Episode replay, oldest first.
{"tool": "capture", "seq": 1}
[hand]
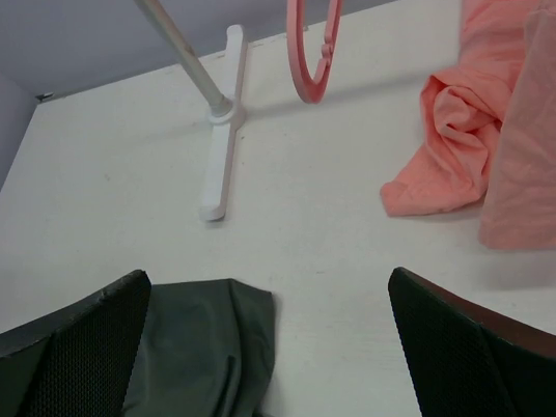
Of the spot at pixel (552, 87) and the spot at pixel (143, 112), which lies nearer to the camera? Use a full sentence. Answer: From the camera's viewpoint, the closer of the spot at pixel (552, 87) and the spot at pixel (143, 112) is the spot at pixel (552, 87).
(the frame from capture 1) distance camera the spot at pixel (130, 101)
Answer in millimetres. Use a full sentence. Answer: The spot at pixel (130, 101) appears at a camera distance of 787 mm.
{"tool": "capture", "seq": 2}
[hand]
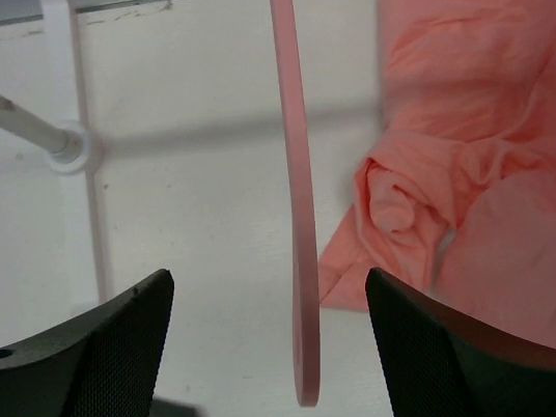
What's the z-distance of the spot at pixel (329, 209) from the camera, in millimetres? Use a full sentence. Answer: The camera is separated from the spot at pixel (329, 209) by 432 mm.
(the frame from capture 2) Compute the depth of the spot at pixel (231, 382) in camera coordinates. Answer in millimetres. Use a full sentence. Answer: Looking through the camera, the spot at pixel (231, 382) is about 414 mm away.
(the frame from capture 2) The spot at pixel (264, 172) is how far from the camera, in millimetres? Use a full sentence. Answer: The scene depth at the spot at pixel (264, 172) is 441 mm.
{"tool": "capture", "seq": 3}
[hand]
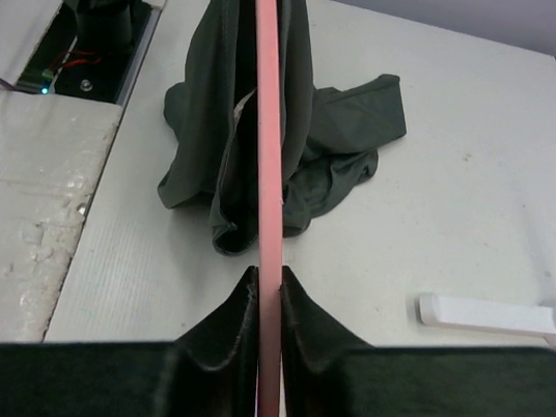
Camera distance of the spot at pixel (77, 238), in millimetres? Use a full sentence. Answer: The distance between the lens and the spot at pixel (77, 238) is 393 mm.
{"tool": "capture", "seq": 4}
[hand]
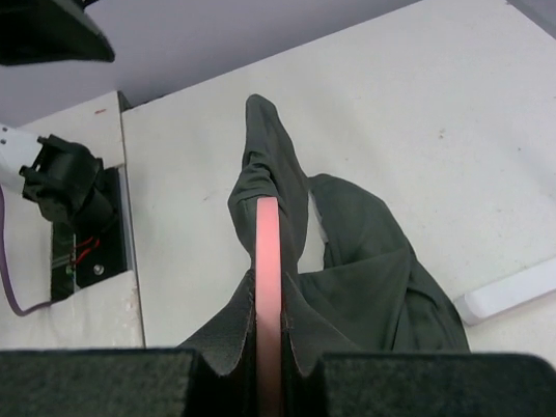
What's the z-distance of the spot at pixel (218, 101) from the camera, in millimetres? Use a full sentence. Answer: The scene depth at the spot at pixel (218, 101) is 711 mm.
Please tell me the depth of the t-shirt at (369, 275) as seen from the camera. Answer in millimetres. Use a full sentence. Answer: In camera coordinates, the t-shirt at (369, 275) has a depth of 445 mm.
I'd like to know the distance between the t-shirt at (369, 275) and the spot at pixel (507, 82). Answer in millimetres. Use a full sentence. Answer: From the t-shirt at (369, 275) to the spot at pixel (507, 82) it is 387 mm.
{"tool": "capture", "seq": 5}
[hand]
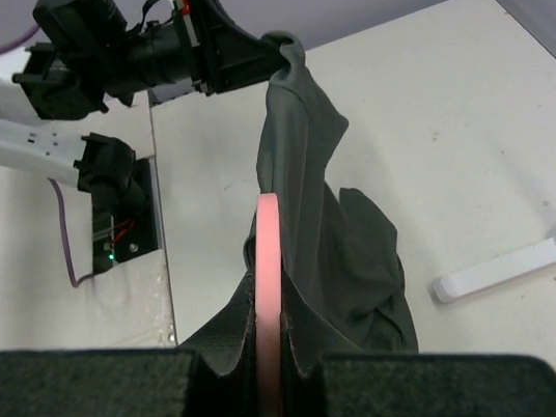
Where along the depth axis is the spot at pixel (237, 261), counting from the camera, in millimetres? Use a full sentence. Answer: Measured from the camera, the spot at pixel (237, 261) is 609 mm away.
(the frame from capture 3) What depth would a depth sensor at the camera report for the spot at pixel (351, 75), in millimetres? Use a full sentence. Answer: Looking through the camera, the spot at pixel (351, 75) is about 618 mm away.
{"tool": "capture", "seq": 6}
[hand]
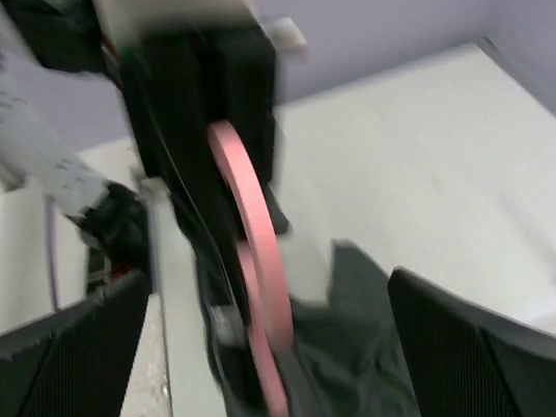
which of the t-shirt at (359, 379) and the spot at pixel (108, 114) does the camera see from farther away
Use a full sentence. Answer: Comparing the spot at pixel (108, 114) and the t-shirt at (359, 379), the more distant object is the spot at pixel (108, 114).
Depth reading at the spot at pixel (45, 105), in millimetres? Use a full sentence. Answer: The camera is separated from the spot at pixel (45, 105) by 771 mm.
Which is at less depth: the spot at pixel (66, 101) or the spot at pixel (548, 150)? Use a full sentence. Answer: Between the spot at pixel (66, 101) and the spot at pixel (548, 150), the one more in the foreground is the spot at pixel (548, 150).
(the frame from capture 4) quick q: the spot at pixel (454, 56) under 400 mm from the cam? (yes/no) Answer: No
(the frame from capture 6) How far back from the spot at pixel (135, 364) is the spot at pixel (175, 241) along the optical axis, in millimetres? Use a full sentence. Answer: Taking the spot at pixel (135, 364) as the reference, the spot at pixel (175, 241) is farther away by 126 mm.
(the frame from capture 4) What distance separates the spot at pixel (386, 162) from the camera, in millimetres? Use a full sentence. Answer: The camera is separated from the spot at pixel (386, 162) by 568 mm.
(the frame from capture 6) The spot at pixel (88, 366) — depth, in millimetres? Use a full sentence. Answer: The spot at pixel (88, 366) appears at a camera distance of 99 mm.
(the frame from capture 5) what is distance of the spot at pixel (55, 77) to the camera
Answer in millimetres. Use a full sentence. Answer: In camera coordinates, the spot at pixel (55, 77) has a depth of 427 mm.
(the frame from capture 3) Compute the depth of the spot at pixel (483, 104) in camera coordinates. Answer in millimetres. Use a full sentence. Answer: The spot at pixel (483, 104) appears at a camera distance of 652 mm.
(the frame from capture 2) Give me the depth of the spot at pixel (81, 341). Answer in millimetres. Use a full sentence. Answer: The spot at pixel (81, 341) lies at roughly 82 mm from the camera.
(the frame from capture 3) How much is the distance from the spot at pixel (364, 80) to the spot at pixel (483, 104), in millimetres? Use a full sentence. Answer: A straight line from the spot at pixel (364, 80) to the spot at pixel (483, 104) would be 202 mm long.
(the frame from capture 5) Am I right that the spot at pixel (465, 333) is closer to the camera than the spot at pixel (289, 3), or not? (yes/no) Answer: Yes
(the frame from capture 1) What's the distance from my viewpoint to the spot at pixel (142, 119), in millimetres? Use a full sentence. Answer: The spot at pixel (142, 119) sits 746 mm from the camera.
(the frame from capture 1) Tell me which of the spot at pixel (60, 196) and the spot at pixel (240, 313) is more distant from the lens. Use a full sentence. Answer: Checking the spot at pixel (60, 196) against the spot at pixel (240, 313), the farther from the camera turns out to be the spot at pixel (60, 196).
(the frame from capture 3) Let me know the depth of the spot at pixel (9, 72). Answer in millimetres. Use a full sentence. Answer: The camera is separated from the spot at pixel (9, 72) by 477 mm.
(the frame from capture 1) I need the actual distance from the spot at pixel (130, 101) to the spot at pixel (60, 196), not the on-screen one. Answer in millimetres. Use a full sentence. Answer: From the spot at pixel (130, 101) to the spot at pixel (60, 196) it is 223 mm.
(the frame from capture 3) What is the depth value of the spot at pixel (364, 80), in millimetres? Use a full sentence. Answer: The z-distance from the camera to the spot at pixel (364, 80) is 619 mm.
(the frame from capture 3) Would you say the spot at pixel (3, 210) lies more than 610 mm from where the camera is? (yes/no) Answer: No
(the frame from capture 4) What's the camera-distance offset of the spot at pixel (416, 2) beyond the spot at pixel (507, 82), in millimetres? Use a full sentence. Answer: Measured from the camera, the spot at pixel (416, 2) sits behind the spot at pixel (507, 82) by 147 mm.
